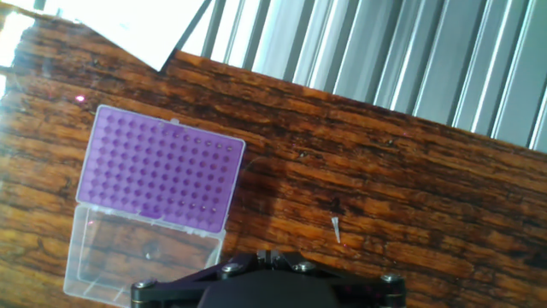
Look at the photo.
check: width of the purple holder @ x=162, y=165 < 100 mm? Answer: Yes
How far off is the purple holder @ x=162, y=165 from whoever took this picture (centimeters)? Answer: From the lens, the purple holder @ x=162, y=165 is about 31.7 cm away.
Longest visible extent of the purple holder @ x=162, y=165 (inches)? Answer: Judging from the image, the purple holder @ x=162, y=165 is about 4.8 in long.
